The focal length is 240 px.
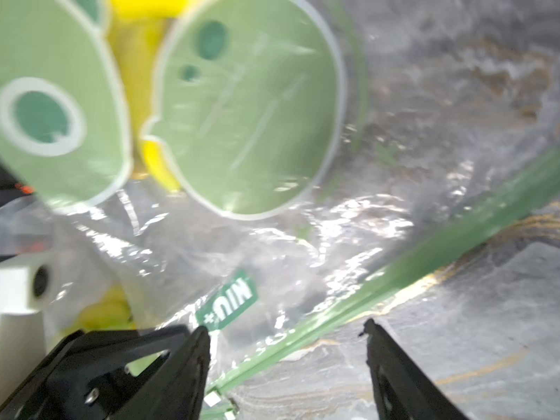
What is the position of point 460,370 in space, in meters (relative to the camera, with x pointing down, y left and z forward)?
(0.075, -0.091, 0.115)

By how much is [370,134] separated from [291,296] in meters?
0.113

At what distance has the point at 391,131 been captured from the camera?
0.106m

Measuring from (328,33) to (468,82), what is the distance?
64 millimetres

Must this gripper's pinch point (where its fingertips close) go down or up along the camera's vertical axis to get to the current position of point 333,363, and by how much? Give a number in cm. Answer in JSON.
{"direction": "down", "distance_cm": 4.9}

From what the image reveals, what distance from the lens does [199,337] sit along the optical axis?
88 mm

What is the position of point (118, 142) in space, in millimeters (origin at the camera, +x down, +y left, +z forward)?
(-39, 100, 151)

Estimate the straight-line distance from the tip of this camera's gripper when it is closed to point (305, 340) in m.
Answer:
0.085

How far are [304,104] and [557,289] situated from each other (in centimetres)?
13.1

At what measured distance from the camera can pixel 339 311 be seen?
0.148 m

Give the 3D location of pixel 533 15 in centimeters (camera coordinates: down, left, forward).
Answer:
(-6.1, -8.6, 7.4)

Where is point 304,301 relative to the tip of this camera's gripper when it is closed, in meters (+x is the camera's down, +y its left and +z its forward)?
(0.010, -0.012, 0.066)

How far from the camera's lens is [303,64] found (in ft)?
0.390

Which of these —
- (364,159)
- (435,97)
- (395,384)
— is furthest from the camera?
(364,159)

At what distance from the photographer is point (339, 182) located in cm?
12.7

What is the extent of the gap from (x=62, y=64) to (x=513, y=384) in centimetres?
26.7

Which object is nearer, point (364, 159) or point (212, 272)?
point (364, 159)

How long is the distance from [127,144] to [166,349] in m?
0.148

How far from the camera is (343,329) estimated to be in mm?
150

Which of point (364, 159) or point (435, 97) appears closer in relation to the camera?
point (435, 97)

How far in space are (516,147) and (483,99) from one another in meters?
0.021

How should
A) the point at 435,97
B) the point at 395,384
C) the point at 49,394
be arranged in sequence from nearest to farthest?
the point at 395,384 → the point at 435,97 → the point at 49,394

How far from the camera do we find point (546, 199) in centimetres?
8.3

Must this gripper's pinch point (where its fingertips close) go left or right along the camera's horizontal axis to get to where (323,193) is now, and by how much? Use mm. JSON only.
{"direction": "right", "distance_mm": 20}

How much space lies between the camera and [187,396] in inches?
3.18

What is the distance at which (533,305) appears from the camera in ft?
0.305

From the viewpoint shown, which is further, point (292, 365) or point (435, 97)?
point (292, 365)
